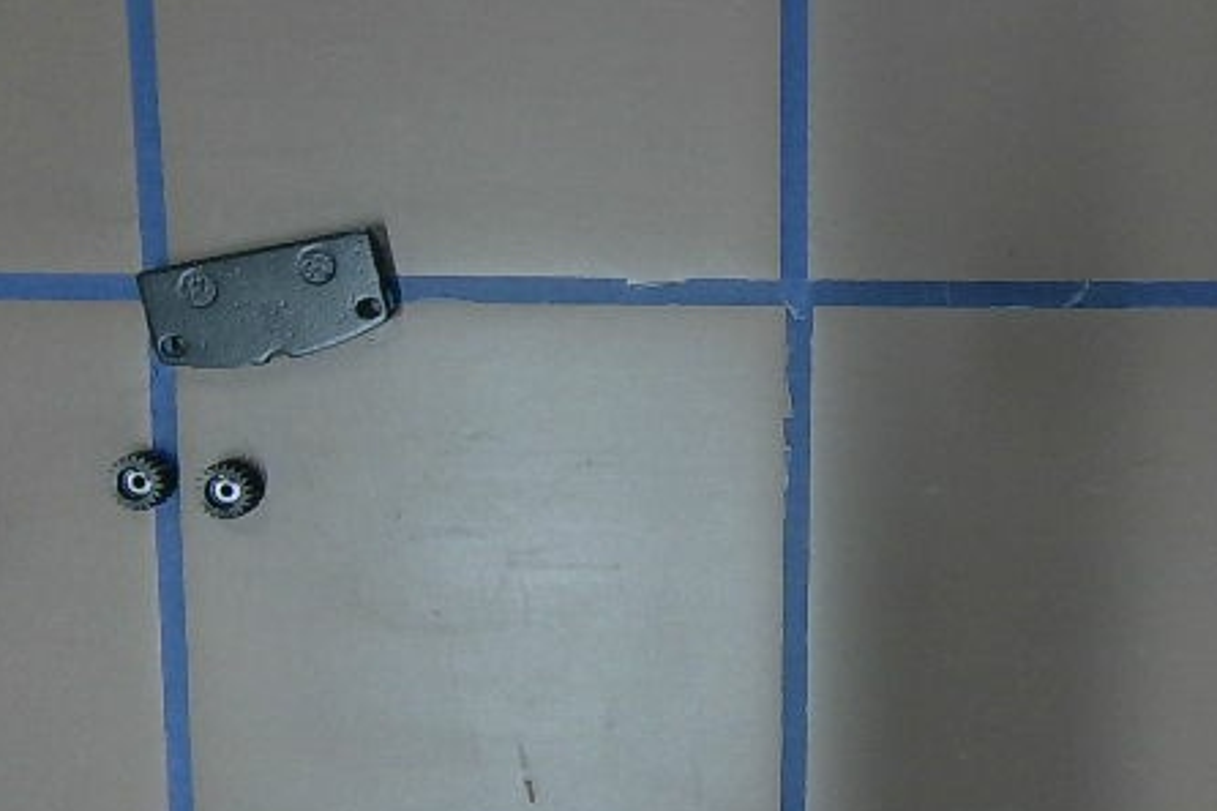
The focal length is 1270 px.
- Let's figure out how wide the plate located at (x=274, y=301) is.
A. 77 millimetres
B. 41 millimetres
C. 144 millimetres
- B. 41 millimetres
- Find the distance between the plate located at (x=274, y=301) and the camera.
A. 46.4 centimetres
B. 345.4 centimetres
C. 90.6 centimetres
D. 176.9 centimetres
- A. 46.4 centimetres
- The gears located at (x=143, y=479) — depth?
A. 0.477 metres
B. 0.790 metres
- A. 0.477 metres
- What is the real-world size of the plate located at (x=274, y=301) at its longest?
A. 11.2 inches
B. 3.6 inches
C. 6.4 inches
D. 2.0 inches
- B. 3.6 inches
